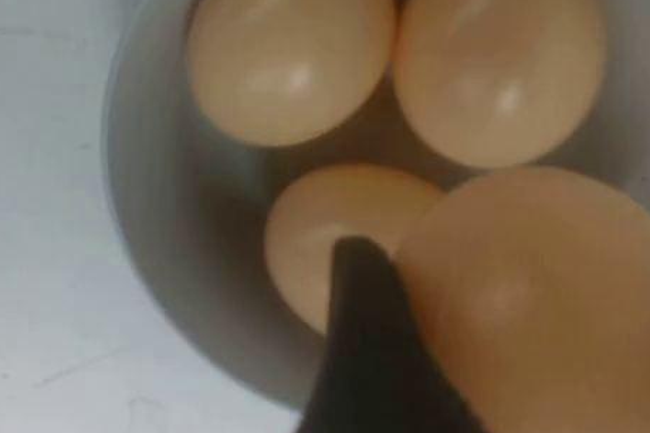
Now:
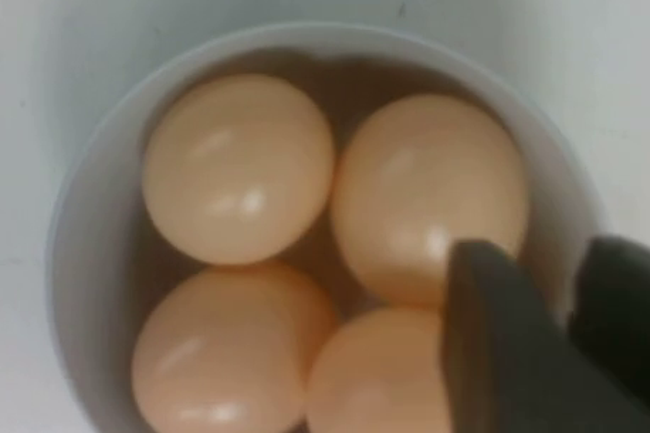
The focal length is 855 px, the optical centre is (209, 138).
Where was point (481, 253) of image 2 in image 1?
on the gripper
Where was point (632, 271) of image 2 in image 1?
on the gripper
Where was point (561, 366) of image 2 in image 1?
on the gripper
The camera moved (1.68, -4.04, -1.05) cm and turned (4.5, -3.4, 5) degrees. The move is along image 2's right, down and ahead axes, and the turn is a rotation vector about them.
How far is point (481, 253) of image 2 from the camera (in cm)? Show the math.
Same point in image 1: it moves with the camera, so can't triangulate
Estimated depth ≈ 11.0 cm
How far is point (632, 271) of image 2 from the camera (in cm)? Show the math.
Same point in image 1: it moves with the camera, so can't triangulate
Estimated depth ≈ 10.3 cm
